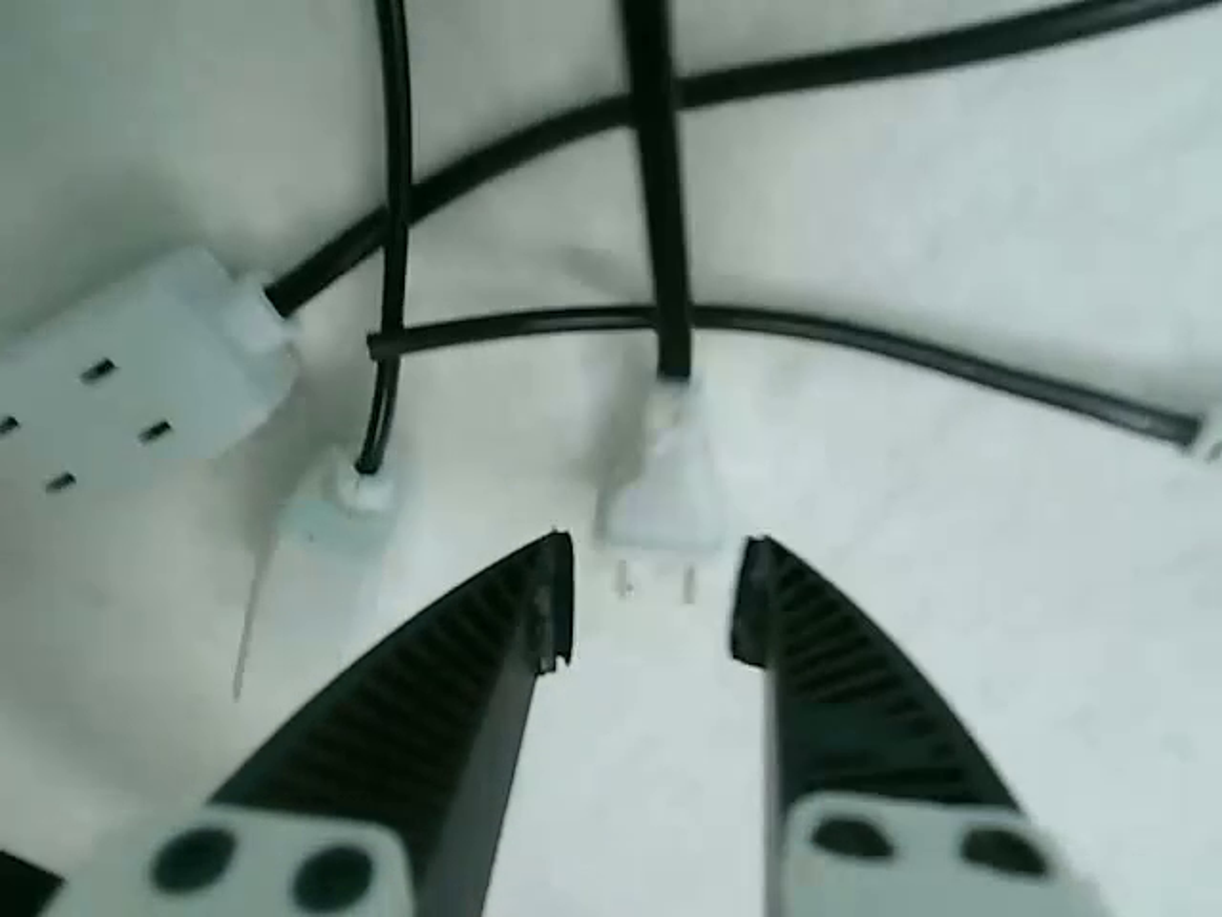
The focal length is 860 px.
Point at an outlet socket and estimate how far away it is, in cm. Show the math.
Position in the image: (134, 373)
Opposite edges: (91, 294), (180, 461)
Size in pixels = √((180 − 91)² + (461 − 294)²) = 189 px
Real size ≈ 2.8 cm
Depth = focal length × real size ÷ size in pixels = 860 × 2.8 ÷ 189 = 12.7 cm
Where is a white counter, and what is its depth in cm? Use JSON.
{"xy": [993, 575], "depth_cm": 16.5}
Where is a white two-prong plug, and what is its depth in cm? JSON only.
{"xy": [659, 493], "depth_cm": 15.6}
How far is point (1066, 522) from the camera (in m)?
0.157
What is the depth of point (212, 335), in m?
0.131
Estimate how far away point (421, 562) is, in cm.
17.5
